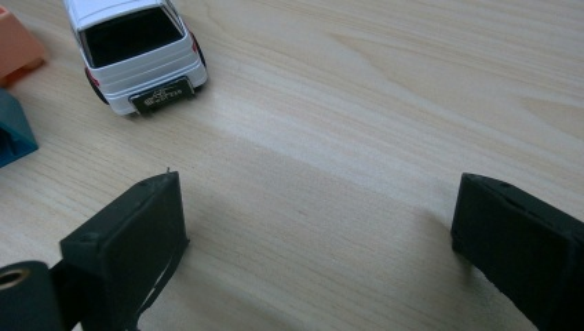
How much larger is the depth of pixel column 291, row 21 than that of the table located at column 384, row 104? 0.025 m.
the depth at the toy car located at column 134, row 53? 0.103 m.
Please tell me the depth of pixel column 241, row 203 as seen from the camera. 0.103 m.
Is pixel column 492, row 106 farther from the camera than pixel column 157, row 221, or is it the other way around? Pixel column 492, row 106.
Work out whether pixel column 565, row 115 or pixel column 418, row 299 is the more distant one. Pixel column 565, row 115.
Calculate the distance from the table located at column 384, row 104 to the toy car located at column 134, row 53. 0.096 m.
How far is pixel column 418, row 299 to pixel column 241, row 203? 0.063 m.
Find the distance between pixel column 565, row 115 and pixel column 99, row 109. 0.191 m.
